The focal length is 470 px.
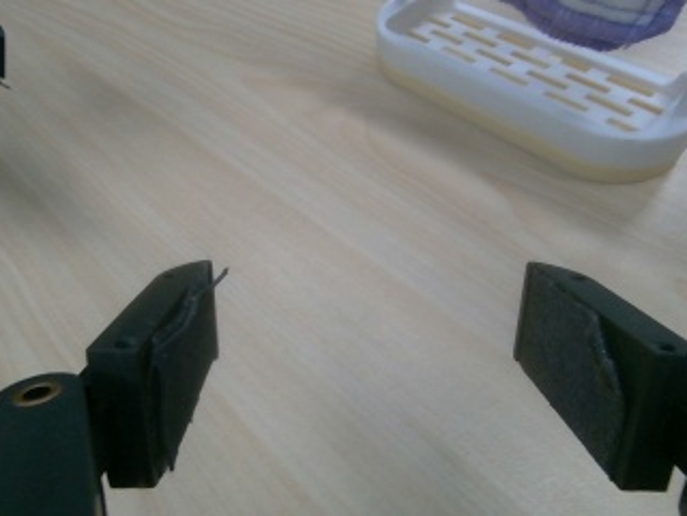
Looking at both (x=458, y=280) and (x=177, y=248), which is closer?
(x=458, y=280)

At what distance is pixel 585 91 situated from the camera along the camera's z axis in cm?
22.7

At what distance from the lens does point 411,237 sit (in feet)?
0.668

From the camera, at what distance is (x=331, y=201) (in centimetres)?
22.0

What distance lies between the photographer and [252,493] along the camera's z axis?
0.152m

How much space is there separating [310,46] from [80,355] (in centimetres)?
22.4

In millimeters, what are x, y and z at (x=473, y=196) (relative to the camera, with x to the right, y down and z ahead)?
(58, -28, 213)

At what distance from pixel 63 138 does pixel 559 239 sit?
0.891 feet

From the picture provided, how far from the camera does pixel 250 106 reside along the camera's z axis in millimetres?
267

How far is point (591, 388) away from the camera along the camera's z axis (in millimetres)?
79

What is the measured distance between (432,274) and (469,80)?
98mm

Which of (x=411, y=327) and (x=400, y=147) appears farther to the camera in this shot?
(x=400, y=147)

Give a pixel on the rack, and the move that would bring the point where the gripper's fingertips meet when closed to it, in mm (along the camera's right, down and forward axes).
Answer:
[533, 97], offset (80, -79, 97)

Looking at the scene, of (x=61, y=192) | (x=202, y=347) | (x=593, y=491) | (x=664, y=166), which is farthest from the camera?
(x=61, y=192)

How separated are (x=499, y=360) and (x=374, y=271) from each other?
0.059 metres

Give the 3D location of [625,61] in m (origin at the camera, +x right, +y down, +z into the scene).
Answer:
(0.151, -0.105, 0.255)

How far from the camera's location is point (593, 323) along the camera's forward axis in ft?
0.256

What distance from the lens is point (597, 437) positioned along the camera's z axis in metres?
0.078
